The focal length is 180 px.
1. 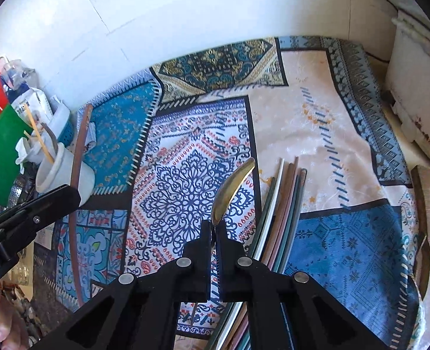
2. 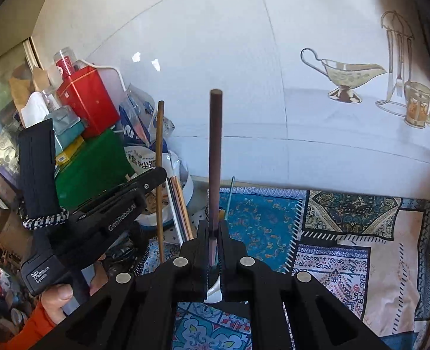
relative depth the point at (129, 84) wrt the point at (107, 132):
-58 mm
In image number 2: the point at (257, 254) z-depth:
338 mm
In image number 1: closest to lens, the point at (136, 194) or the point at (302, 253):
the point at (302, 253)
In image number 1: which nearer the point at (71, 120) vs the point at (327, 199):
the point at (327, 199)
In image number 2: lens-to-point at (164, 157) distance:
340 mm
